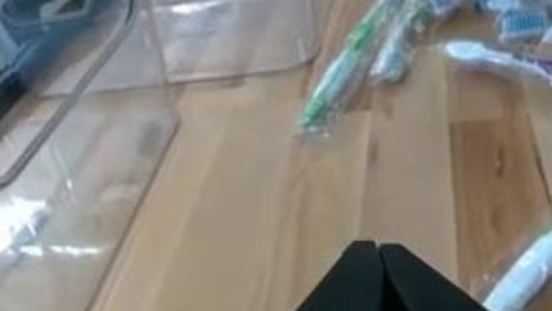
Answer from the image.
Along the viewing direction, how far away is the spot at pixel (x=10, y=99)?
[A] 48.8cm [B] 24.6cm
=> A
Is the spot at pixel (x=395, y=14) nearer to the camera than the spot at pixel (x=456, y=200), or the other way round?
[A] the spot at pixel (x=395, y=14) [B] the spot at pixel (x=456, y=200)
=> B
How far is the spot at pixel (x=257, y=226) from me, looking through this camera?
[A] 62.4cm [B] 30.9cm [C] 15.3cm
=> B
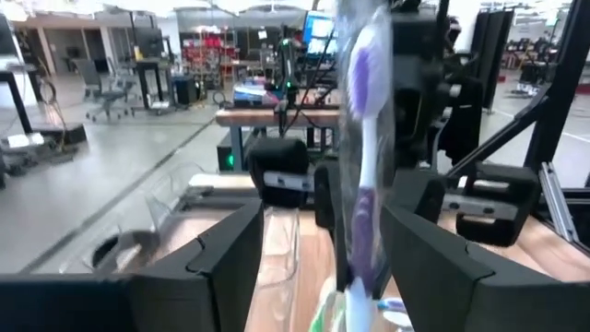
Along the viewing direction, how far away is the spot at pixel (x=121, y=178)?
[A] 308.5cm [B] 648.2cm
=> A
Is the spot at pixel (x=158, y=133) nearer to the camera than the spot at pixel (x=12, y=207), or the other way round?
[A] the spot at pixel (x=158, y=133) [B] the spot at pixel (x=12, y=207)
=> B
How far is the spot at pixel (x=304, y=291) from me, looking through this camera?
[A] 27.3cm [B] 17.3cm [C] 43.1cm [D] 11.0cm
=> C
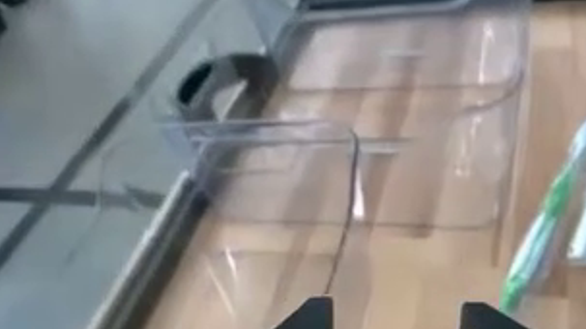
Along the viewing direction, how far away is the spot at pixel (x=511, y=188)?
[A] 10.7cm [B] 5.3cm [C] 44.6cm [D] 21.8cm
=> C
Is the spot at pixel (x=246, y=97) nearer to the camera than the spot at pixel (x=91, y=0), or the other way round?
[A] the spot at pixel (x=246, y=97) [B] the spot at pixel (x=91, y=0)
=> A
How far is the spot at pixel (x=391, y=190) from me, looking through this camera?
[A] 30.9cm [B] 47.9cm
=> B
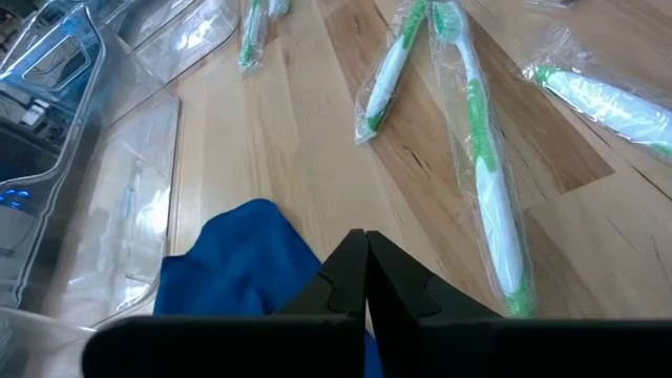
Along the viewing direction, how far away is the spot at pixel (x=653, y=24)?
[A] 28.6cm [B] 7.9cm [C] 15.1cm
=> C
Is the spot at pixel (x=193, y=40) nearer to the camera than the spot at pixel (x=513, y=159), or the other way round?
[A] the spot at pixel (x=513, y=159) [B] the spot at pixel (x=193, y=40)
=> A
How far is the spot at pixel (x=59, y=357) from me, looking through this camera?
[A] 25.4cm [B] 39.4cm
=> A
